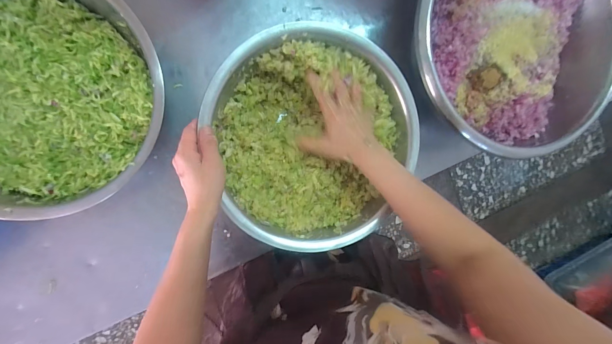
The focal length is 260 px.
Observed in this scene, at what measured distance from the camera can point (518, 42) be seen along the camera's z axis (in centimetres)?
45.0

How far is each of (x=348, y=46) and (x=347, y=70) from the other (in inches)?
1.41

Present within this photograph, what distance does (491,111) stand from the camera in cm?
48.3

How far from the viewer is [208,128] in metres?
0.371

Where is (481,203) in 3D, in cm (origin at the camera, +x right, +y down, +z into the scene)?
(96.8, 17.4, 146.4)

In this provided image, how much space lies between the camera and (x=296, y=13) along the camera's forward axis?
18.88 inches

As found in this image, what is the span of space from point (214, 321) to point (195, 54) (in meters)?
0.449

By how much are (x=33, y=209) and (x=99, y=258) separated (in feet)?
0.478

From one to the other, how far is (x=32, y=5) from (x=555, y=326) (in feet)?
2.325

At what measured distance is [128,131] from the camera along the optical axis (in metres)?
0.401

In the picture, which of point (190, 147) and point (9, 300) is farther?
point (9, 300)

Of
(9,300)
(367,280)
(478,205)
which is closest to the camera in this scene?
(367,280)

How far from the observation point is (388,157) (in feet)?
1.287

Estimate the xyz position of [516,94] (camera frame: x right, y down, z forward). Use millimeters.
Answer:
(366, -135, 460)

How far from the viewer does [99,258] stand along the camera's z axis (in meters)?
0.466

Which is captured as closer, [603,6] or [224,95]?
[224,95]

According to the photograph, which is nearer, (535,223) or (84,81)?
(84,81)

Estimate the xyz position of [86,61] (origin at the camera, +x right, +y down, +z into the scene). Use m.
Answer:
(-0.316, -0.159, 0.381)

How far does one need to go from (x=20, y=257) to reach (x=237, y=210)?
38.9 centimetres

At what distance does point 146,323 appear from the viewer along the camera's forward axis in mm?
296

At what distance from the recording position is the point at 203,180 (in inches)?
13.68

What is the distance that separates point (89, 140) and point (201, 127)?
0.562ft

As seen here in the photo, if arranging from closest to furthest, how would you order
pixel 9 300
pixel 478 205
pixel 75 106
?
1. pixel 75 106
2. pixel 9 300
3. pixel 478 205
